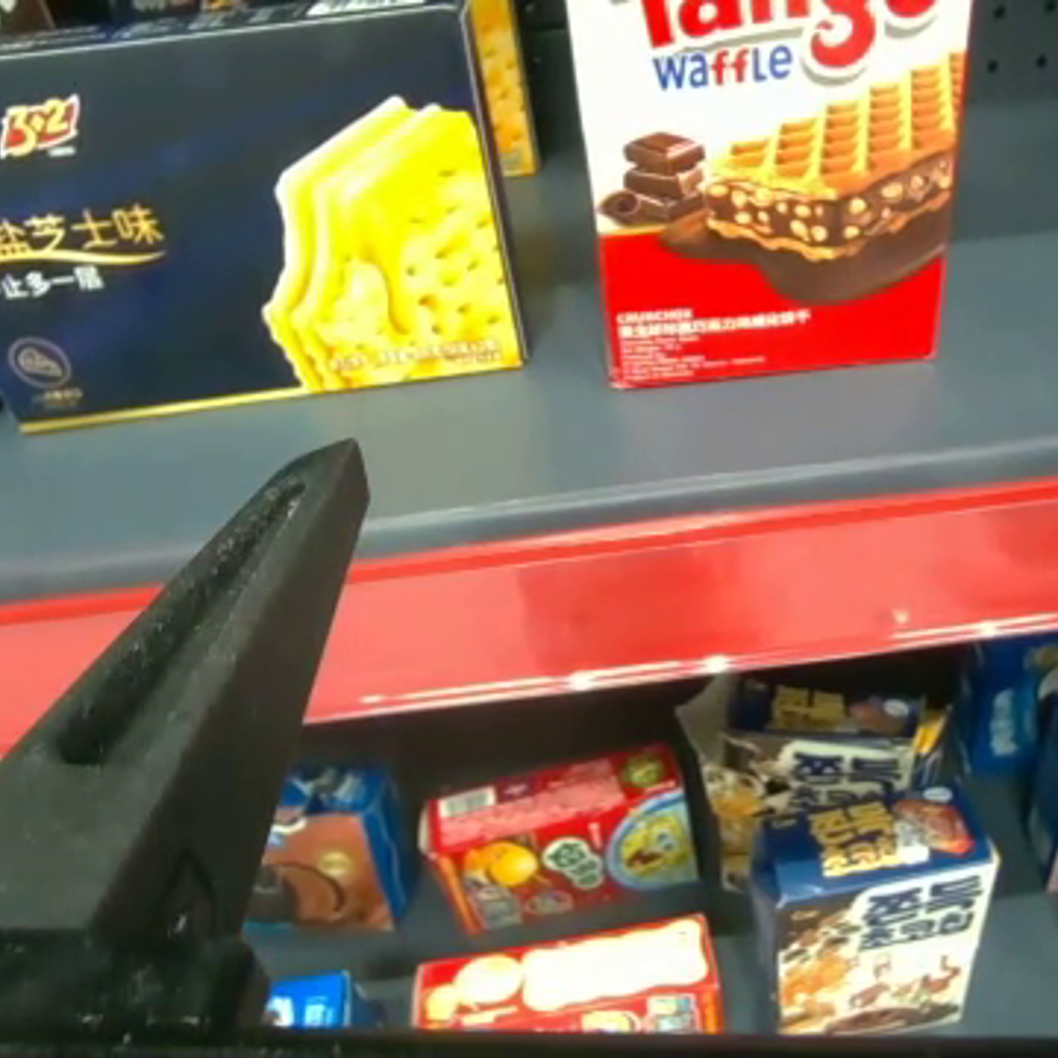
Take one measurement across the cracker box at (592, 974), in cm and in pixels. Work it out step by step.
Real size ≈ 16.4 cm
Endpoints: (418, 974), (715, 974)
Size in pixels = 715 − 418 = 297 px
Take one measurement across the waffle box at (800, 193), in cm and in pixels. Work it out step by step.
Real size ≈ 9.6 cm
Endpoints: (595, 193), (950, 193)
Size in pixels = 950 − 595 = 355 px
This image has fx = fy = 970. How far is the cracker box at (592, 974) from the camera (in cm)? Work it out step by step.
Distance = focal length × real size ÷ size in pixels = 970 × 16.4 ÷ 297 = 53.6 cm
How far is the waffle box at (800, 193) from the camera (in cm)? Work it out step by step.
Distance = focal length × real size ÷ size in pixels = 970 × 9.6 ÷ 355 = 26.2 cm
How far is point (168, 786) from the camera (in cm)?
7.6
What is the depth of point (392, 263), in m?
0.284
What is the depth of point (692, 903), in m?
0.617
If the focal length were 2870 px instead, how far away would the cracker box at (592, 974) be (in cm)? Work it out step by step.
Distance = focal length × real size ÷ size in pixels = 2870 × 16.4 ÷ 297 = 158.5 cm
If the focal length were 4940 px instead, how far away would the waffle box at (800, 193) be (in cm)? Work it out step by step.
Distance = focal length × real size ÷ size in pixels = 4940 × 9.6 ÷ 355 = 133.6 cm
